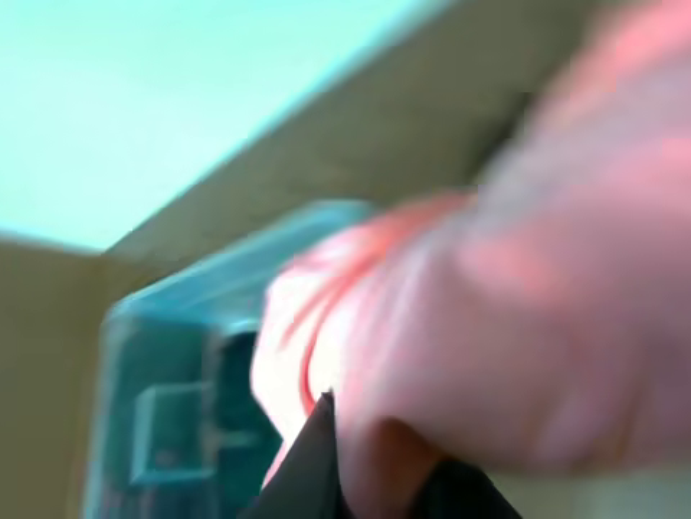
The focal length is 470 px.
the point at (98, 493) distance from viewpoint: 47.3 cm
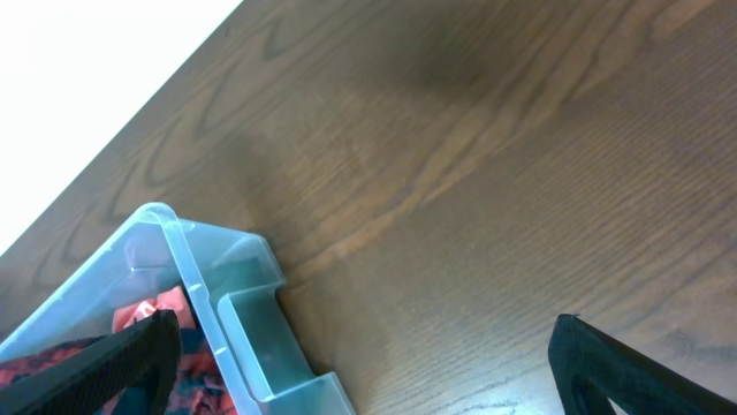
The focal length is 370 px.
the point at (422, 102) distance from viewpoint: 35.4 cm
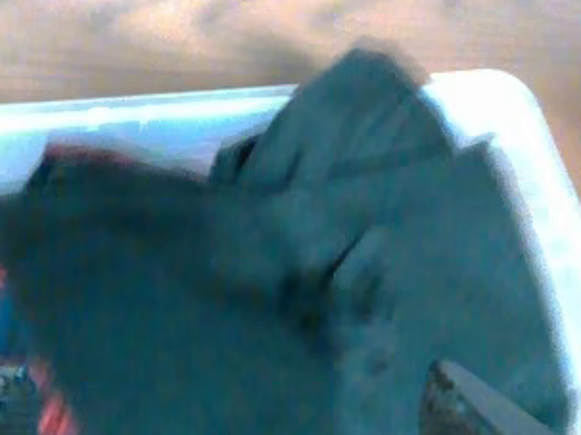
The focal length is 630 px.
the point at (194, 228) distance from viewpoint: 27.6 cm
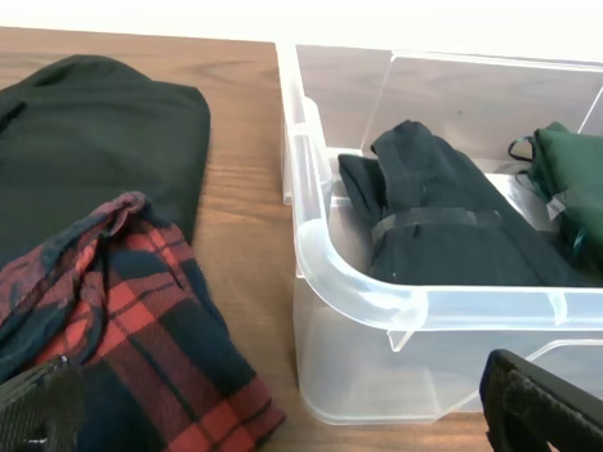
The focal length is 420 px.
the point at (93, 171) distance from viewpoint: 27.0 cm
